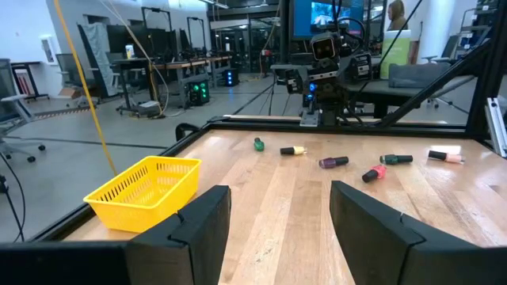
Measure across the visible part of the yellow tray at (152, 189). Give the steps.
Actual size ~ 17.2 cm
Edge pixels: (102, 222), (199, 159)
Size in pixels = sqrt((199 - 102)**2 + (222 - 159)**2) = 116 px
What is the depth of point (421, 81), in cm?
95.8
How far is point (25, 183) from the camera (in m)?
2.313
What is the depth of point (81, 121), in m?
4.270
